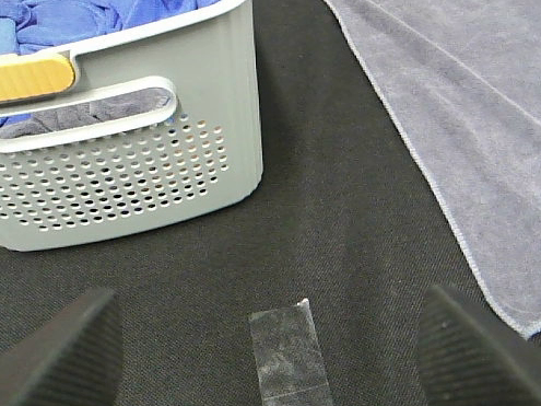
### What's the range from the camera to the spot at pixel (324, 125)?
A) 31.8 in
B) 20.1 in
B)

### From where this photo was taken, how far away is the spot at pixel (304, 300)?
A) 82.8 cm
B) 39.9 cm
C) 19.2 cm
B)

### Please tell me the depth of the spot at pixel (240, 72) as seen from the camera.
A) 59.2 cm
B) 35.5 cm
B)

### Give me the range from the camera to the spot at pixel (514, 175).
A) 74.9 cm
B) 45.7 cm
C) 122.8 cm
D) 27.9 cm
B)

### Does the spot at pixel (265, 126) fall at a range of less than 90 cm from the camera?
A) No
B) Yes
B)

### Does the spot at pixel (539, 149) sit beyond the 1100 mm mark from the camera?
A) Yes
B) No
B)

